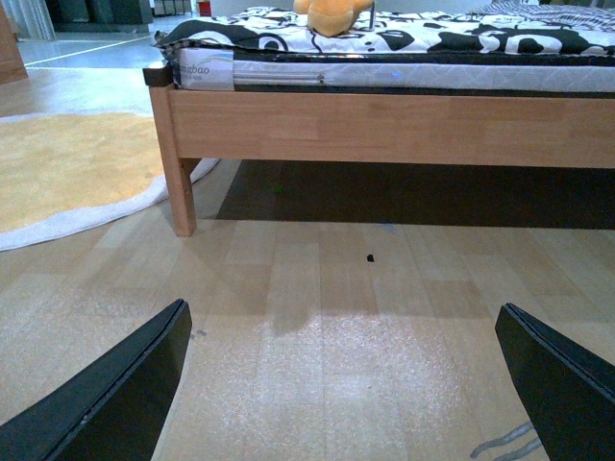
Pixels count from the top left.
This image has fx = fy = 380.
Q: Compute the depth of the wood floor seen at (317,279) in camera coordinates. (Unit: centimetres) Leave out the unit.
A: 94.8
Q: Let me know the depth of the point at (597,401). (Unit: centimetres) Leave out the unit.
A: 7.2
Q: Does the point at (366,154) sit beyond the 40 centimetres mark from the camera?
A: Yes.
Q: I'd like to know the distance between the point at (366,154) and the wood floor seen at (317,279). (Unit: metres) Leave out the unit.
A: 0.323
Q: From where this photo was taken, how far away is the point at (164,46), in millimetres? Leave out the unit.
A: 837
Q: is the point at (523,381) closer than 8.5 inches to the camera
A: Yes.
